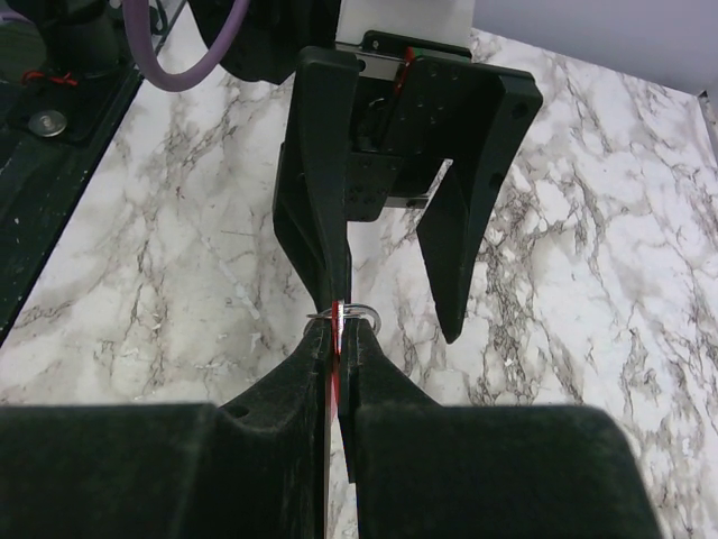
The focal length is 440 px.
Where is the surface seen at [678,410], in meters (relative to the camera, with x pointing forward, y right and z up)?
(0.410, 0.298, -0.130)

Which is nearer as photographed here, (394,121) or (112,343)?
(394,121)

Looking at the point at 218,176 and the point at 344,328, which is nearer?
the point at 344,328

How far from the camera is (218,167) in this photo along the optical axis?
42.0 centimetres

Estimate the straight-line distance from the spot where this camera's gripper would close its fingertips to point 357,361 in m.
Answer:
0.05

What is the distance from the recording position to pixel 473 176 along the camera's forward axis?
7.92 inches

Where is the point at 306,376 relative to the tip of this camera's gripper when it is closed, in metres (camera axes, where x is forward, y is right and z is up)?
(-0.057, -0.005, -0.004)

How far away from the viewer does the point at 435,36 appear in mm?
183

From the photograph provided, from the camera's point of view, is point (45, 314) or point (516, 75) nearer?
point (516, 75)

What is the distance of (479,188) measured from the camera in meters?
0.20

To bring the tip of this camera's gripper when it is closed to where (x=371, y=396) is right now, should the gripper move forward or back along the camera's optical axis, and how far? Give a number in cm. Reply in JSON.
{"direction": "back", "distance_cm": 6.8}

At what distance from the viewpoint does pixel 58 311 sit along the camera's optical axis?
0.34m

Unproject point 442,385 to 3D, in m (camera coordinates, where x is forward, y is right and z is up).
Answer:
(0.374, 0.069, -0.096)

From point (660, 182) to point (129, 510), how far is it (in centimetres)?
65.5

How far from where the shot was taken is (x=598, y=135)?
1.821ft

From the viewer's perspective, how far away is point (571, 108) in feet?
1.86

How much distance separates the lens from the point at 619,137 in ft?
1.84

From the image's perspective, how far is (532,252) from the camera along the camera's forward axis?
0.45 m

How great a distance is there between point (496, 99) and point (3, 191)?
0.40 metres

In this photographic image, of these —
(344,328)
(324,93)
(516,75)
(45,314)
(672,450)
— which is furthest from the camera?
(672,450)

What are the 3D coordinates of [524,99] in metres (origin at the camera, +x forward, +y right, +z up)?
(0.184, 0.069, 0.072)

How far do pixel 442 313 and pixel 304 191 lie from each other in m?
0.09

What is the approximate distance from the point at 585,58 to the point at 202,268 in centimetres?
62.9

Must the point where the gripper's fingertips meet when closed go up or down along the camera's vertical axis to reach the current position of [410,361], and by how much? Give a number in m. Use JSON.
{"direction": "down", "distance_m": 0.058}

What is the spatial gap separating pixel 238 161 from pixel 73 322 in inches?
7.90

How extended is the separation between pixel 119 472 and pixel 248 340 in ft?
1.10

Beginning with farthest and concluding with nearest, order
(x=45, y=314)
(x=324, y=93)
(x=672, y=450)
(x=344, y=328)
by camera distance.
(x=672, y=450), (x=45, y=314), (x=324, y=93), (x=344, y=328)
